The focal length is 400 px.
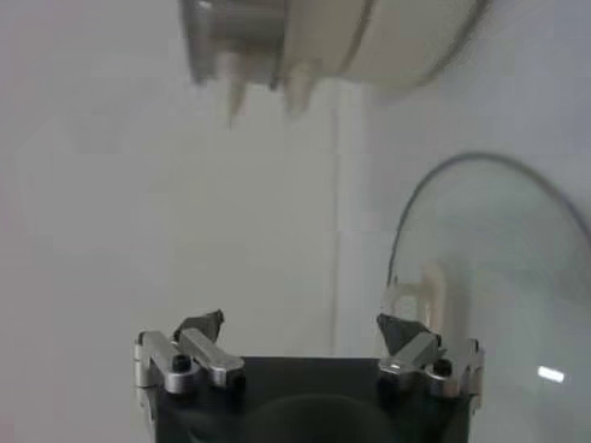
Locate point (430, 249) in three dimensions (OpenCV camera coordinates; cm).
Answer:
(13.1, 2.7, 38.7)

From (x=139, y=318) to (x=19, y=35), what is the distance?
510 mm

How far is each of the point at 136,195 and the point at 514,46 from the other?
58.0 centimetres

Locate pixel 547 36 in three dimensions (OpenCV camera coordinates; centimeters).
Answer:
(15.6, -11.4, 24.7)

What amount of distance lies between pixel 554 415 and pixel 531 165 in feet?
0.52

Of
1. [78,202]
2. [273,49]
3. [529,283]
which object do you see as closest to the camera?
[529,283]

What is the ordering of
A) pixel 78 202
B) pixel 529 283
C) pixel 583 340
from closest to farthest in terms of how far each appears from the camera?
pixel 583 340
pixel 529 283
pixel 78 202

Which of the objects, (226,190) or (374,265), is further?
(226,190)

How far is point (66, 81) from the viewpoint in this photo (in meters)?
0.65

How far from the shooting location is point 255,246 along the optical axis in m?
0.69

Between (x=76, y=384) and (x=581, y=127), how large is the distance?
29.88 inches

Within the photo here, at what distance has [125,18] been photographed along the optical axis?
0.66m

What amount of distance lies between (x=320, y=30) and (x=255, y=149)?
0.41 metres

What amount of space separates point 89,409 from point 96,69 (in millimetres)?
577

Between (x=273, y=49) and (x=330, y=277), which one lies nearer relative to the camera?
(x=273, y=49)

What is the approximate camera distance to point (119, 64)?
662mm

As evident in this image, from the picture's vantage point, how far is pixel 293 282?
27.60 inches

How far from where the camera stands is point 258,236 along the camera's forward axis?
69.2 centimetres

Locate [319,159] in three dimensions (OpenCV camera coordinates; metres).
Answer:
(0.042, -0.110, 0.706)

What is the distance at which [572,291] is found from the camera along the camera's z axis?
23.2 centimetres

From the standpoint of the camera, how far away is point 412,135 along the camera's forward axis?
1.392 feet

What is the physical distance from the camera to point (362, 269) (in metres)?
0.57

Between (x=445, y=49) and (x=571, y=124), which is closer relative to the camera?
(x=571, y=124)
